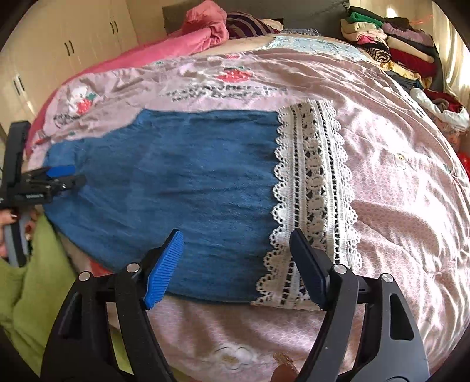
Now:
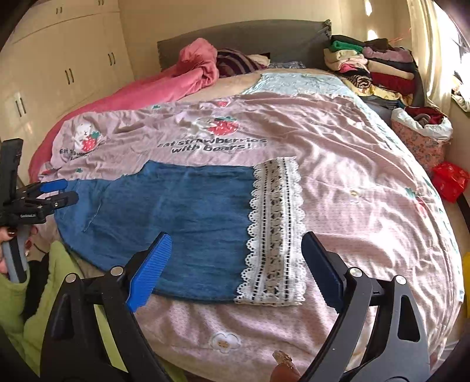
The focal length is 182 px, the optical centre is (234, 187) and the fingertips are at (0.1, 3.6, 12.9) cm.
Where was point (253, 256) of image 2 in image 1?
[282, 232]
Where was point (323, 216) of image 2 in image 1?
[371, 180]
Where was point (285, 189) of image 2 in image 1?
[324, 138]
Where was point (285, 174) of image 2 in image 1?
[322, 120]
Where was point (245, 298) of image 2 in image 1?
[270, 301]
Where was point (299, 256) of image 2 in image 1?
[351, 235]
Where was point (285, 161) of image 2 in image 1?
[319, 104]
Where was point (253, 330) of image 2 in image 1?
[276, 344]
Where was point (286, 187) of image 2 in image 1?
[324, 135]
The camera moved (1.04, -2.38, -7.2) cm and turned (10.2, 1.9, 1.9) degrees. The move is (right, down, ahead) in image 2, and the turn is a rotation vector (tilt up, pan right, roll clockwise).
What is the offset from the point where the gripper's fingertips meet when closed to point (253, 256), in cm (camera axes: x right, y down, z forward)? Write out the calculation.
Match in image 1: (282, 232)
Lens distortion: small
Corrected for the turn = (282, 232) rotated by (-10.2, -1.9, -1.9) degrees = (280, 266)
Parallax in x = 280 - 253 = 27 px
Pixels from centre = 280 - 234 = 46 px
Depth = (focal length * move right - pixels from centre * move ahead) / parallax = (182 * 1.04 - 46 * (-7.2)) / 27 = (189.28 - (-331.2)) / 27 = 520.48 / 27 = 19.3 cm
Right of the camera: about 2.1 cm
Down from the camera: about 7.8 cm
From the fingertips = (right, down, depth) - fingertips = (2.1, 7.8, 19.3) - (0.1, 3.6, 12.9) = (2.0, 4.2, 6.4) cm
Would closing now pinch that exact spot? no
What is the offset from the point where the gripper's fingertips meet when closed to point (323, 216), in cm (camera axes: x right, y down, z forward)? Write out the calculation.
Match in image 1: (371, 180)
Lens distortion: too large to triangulate
Estimated depth: about 21.3 cm
Right of the camera: about 11.5 cm
Down from the camera: about 3.7 cm
From the fingertips = (right, down, depth) - fingertips = (11.5, 3.7, 21.3) - (0.1, 3.6, 12.9) = (11.4, 0.1, 8.4) cm
Would closing now pinch that exact spot? no
